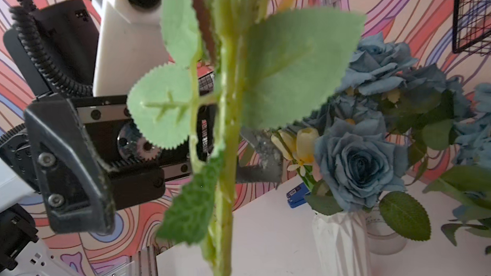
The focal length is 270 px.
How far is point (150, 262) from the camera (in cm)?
77.5
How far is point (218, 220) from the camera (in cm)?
8.7
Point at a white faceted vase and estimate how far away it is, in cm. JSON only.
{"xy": [347, 254], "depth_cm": 41.3}
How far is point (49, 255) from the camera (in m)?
0.442
